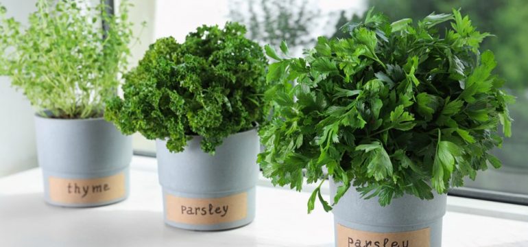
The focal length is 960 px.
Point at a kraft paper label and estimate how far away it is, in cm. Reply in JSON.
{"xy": [206, 209], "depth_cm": 118.2}
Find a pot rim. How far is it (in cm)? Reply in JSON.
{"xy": [234, 134], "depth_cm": 116.2}
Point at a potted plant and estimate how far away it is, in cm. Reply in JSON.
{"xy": [199, 123], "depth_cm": 110.9}
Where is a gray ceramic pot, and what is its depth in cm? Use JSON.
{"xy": [210, 184], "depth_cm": 116.9}
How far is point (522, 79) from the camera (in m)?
1.259
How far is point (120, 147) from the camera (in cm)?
130.7
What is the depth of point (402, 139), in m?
0.956
